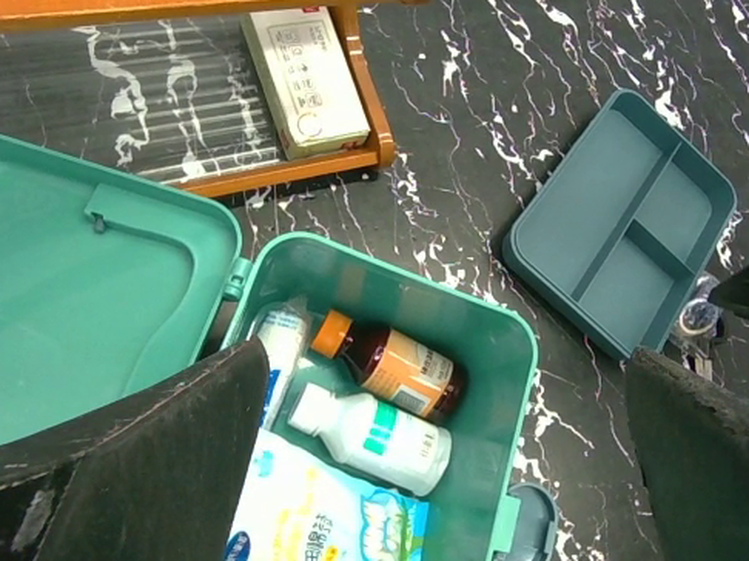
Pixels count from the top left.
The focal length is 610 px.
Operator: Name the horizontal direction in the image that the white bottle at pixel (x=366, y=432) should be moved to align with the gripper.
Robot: right
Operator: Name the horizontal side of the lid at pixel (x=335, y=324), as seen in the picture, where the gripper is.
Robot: right
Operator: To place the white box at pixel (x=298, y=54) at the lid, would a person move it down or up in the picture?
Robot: down
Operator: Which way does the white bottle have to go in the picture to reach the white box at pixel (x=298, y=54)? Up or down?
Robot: up
